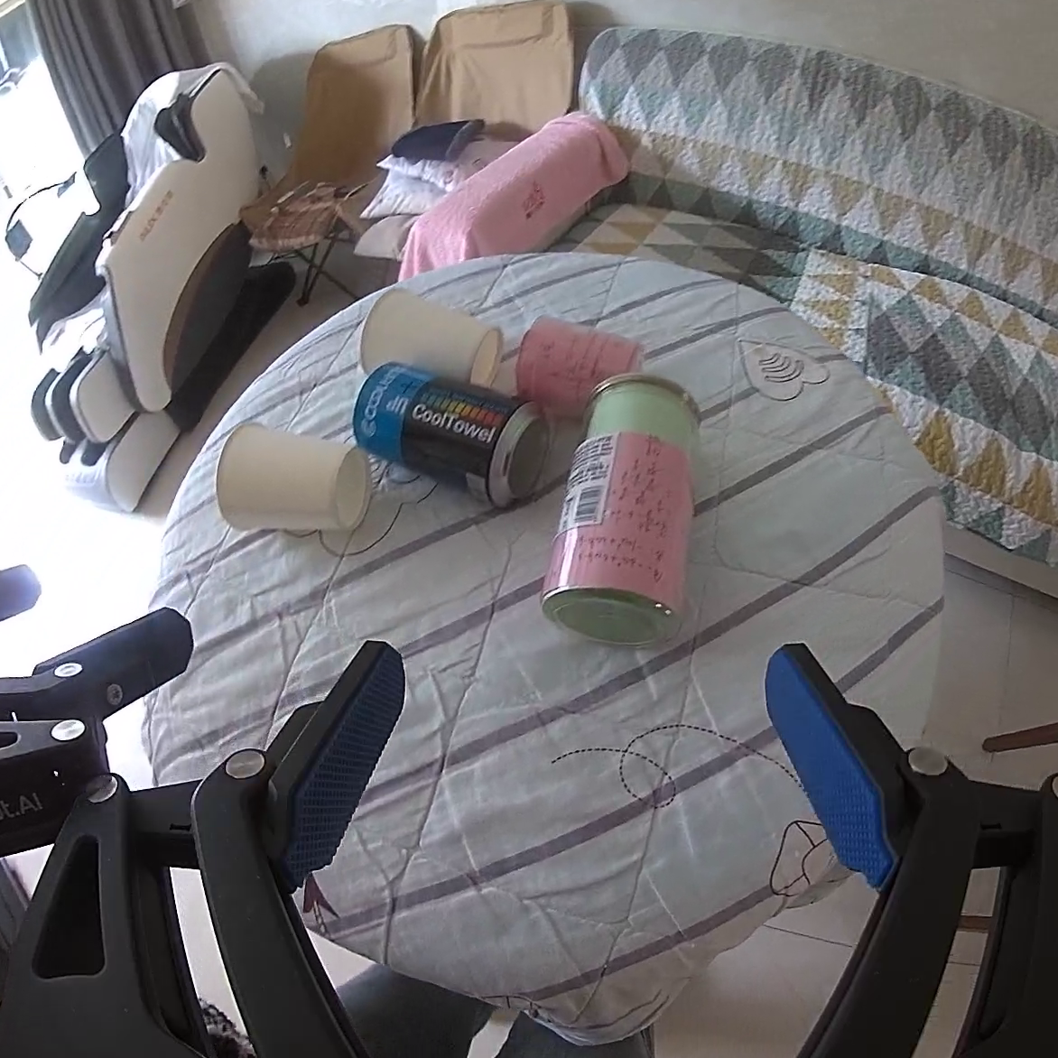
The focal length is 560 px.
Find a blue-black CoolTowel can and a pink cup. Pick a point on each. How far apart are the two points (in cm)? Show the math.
Blue-black CoolTowel can: pixel (452, 434), depth ≈ 30.3 cm
Pink cup: pixel (580, 366), depth ≈ 32.7 cm
Difference in the image plane ≈ 8.3 cm
Depth difference = 32.7 − 30.3 = 2.4 cm
Distance = √(difference in the image plane² + depth difference²) = √(8.3² + 2.4²) = 8.6 cm
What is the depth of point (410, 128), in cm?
141.1
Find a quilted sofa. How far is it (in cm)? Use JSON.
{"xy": [953, 248], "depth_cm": 92.5}
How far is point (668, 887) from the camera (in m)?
0.211
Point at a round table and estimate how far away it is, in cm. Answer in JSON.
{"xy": [592, 791], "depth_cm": 24.2}
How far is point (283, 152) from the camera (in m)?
1.817
